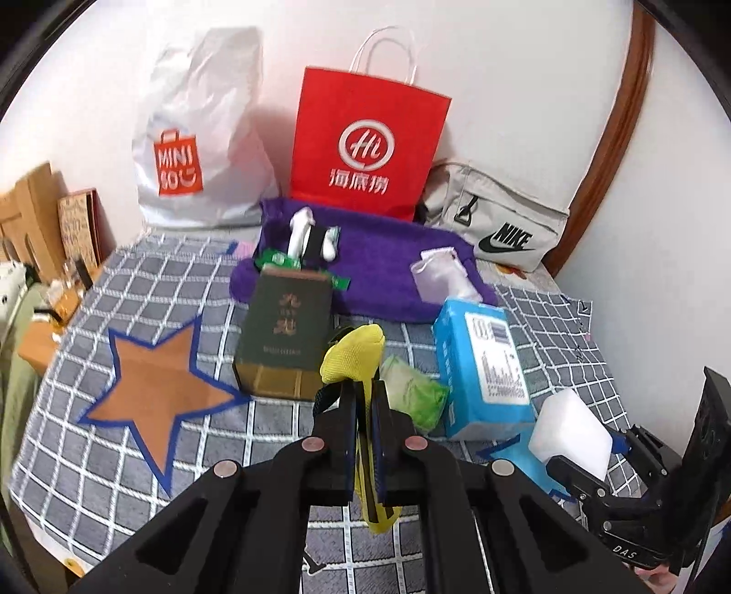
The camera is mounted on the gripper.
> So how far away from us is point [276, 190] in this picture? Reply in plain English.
Point [276, 190] has a depth from the camera of 43.7 centimetres.
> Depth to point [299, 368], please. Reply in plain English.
Point [299, 368] lies at roughly 21.6 centimetres from the camera.
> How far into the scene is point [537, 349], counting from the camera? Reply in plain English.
The camera's distance to point [537, 349] comes out to 36.9 centimetres.
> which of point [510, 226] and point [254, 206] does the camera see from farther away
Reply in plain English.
Comparing how far point [510, 226] and point [254, 206] are from the camera, the farther is point [510, 226].
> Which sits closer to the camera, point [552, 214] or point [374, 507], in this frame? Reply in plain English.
Between point [552, 214] and point [374, 507], the lens is nearest to point [374, 507].
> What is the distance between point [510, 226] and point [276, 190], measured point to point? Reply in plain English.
The 3D distance between point [510, 226] and point [276, 190] comes to 44.1 centimetres.
